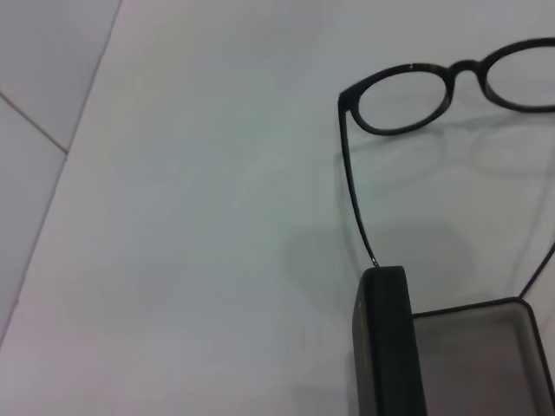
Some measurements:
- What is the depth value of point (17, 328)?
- 39.0 cm
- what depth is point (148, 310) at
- 35.4 cm
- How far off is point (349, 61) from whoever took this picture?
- 40.7 cm
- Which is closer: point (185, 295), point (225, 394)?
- point (225, 394)
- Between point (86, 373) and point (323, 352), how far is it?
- 16.2 cm
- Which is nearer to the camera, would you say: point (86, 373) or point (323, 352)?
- point (323, 352)
